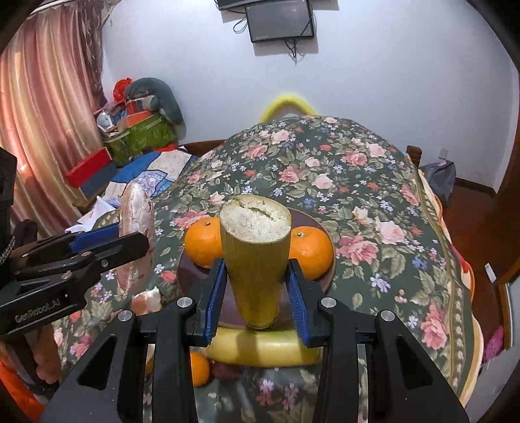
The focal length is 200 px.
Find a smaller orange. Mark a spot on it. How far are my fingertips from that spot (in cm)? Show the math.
Where the fingertips would meet: at (255, 271), depth ≈ 12.9 cm
Smaller orange: at (203, 244), depth ≈ 22.0 cm
Ahead = object depth - fingertip depth = 22.0 - 12.9 = 9.1 cm
Right of the fingertips ≈ -5.8 cm
Down from the fingertips ≈ -0.4 cm
Distance = √(ahead² + right² + down²) = √(9.1² + (-5.8)² + (-0.4)²) = 10.8 cm
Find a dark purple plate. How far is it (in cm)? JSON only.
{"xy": [188, 272], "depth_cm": 23.7}
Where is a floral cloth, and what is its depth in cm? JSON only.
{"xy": [329, 168], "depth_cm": 40.4}
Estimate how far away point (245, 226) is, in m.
0.09
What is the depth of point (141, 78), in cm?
120.4
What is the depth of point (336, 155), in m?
0.43
